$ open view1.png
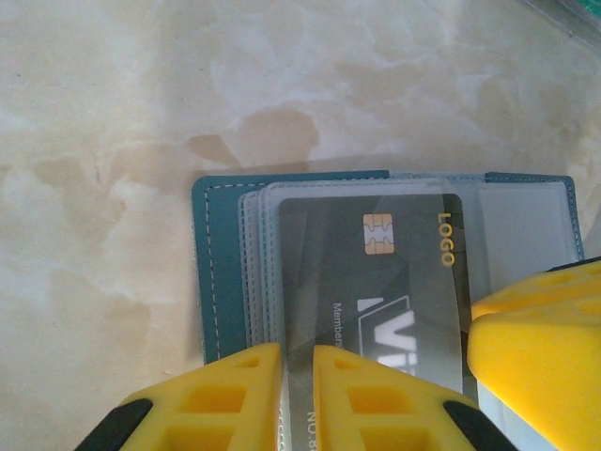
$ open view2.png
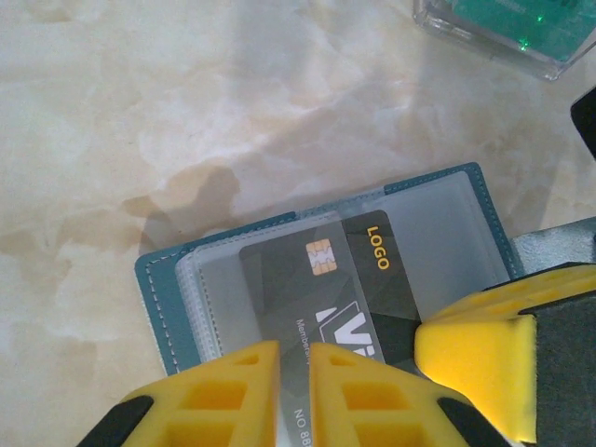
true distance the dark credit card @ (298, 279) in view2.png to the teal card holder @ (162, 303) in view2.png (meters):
0.04
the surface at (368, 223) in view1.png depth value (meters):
0.10
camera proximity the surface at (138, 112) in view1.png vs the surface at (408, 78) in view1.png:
surface at (138, 112) in view1.png
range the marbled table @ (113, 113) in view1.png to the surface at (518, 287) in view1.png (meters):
0.12
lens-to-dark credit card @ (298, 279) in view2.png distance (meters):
0.12
